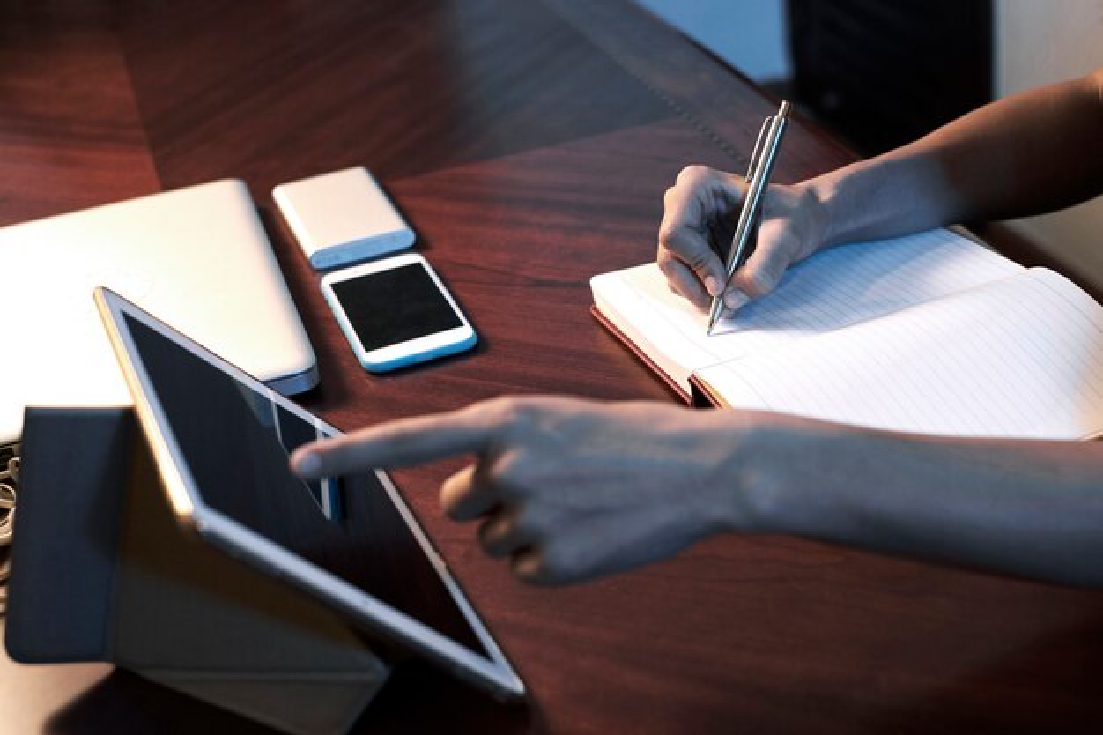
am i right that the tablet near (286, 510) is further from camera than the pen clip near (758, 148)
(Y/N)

N.

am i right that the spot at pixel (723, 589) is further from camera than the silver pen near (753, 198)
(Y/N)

N.

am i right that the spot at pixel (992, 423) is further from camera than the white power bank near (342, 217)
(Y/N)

N.

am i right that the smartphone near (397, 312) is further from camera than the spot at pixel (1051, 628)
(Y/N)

Y.

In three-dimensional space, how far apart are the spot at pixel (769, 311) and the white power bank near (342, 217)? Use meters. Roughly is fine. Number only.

0.27

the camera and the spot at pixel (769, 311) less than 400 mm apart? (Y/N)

N.

